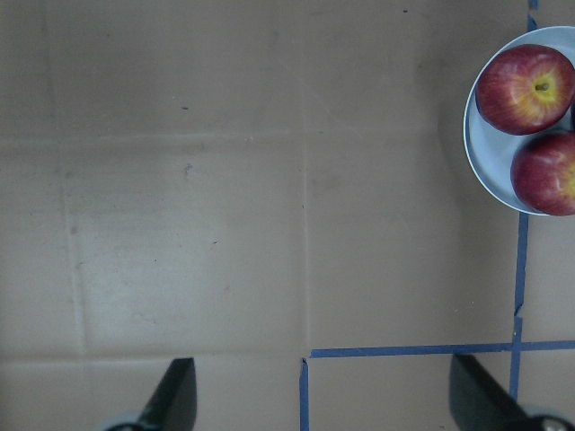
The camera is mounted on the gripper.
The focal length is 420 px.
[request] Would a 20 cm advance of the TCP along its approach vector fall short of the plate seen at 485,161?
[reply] yes
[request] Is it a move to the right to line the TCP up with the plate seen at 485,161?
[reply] yes
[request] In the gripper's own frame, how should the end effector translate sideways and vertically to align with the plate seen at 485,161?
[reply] right: 18.4 cm, up: 8.6 cm
